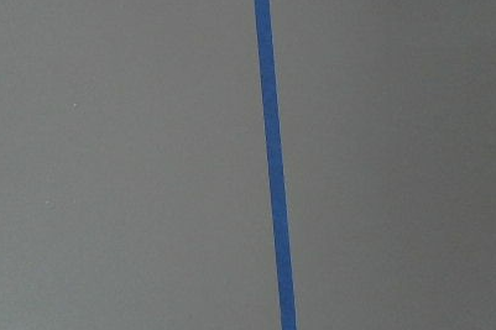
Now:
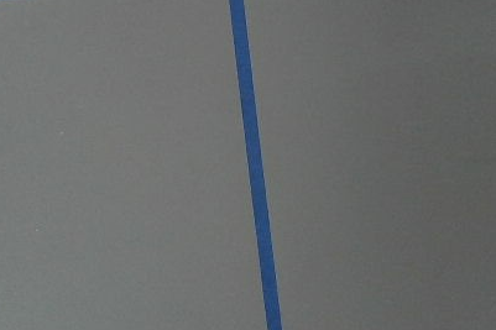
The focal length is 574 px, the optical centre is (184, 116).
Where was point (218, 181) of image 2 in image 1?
[234, 160]
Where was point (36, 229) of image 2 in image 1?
[46, 204]
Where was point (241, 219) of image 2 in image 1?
[257, 199]
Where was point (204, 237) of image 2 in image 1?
[218, 217]
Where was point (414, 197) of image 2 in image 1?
[435, 181]
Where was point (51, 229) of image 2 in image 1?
[61, 204]
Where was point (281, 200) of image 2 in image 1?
[298, 182]
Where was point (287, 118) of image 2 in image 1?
[307, 97]
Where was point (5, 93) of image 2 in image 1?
[17, 63]
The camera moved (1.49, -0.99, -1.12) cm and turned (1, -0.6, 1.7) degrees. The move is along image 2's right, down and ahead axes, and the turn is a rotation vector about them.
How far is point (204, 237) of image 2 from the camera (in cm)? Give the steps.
Same point in image 1: (218, 217)
Lens distortion: small
Without the rotation = (218, 217) rotated by (-1, 0.6, -1.7) degrees = (227, 226)
Parallax in x = 227 - 204 = 23 px
Pixels from centre = 227 - 184 = 43 px
Depth = (focal length · move right - pixels from centre · move ahead) / parallax = (574 · 1.49 - 43 · (-1.12)) / 23 = (855.26 - (-48.16)) / 23 = 903.42 / 23 = 39.3 cm
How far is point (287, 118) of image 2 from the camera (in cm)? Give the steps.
Same point in image 1: (307, 97)
Lens distortion: small
Without the rotation = (307, 97) rotated by (-1, 0.6, -1.7) degrees = (313, 103)
Parallax in x = 313 - 287 = 26 px
Pixels from centre = 313 - 184 = 129 px
Depth = (focal length · move right - pixels from centre · move ahead) / parallax = (574 · 1.49 - 129 · (-1.12)) / 26 = (855.26 - (-144.48)) / 26 = 999.74 / 26 = 38.5 cm
